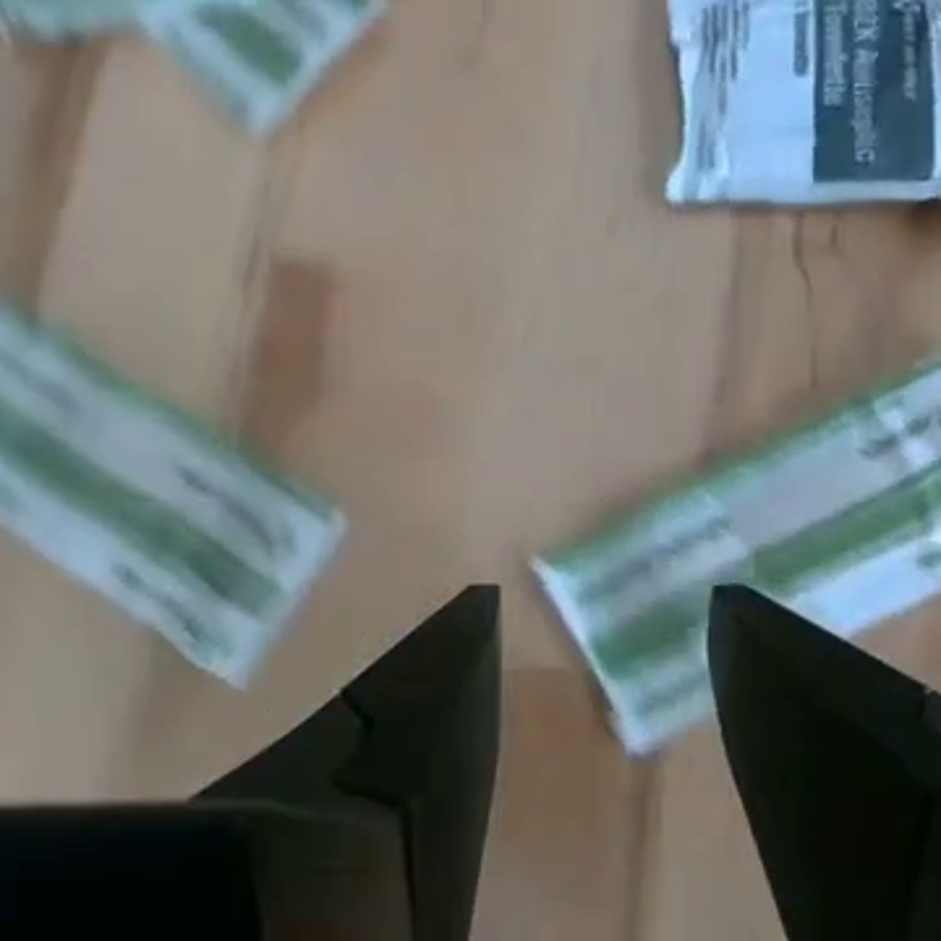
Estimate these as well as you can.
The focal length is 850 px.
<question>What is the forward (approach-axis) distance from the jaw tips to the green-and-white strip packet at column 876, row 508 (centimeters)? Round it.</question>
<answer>3 cm</answer>
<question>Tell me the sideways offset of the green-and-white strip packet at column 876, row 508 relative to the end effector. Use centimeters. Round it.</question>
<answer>right 4 cm</answer>
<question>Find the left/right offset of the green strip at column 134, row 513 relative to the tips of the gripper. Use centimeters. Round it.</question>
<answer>left 8 cm</answer>
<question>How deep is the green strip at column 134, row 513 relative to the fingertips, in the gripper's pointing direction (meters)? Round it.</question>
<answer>0.04 m</answer>
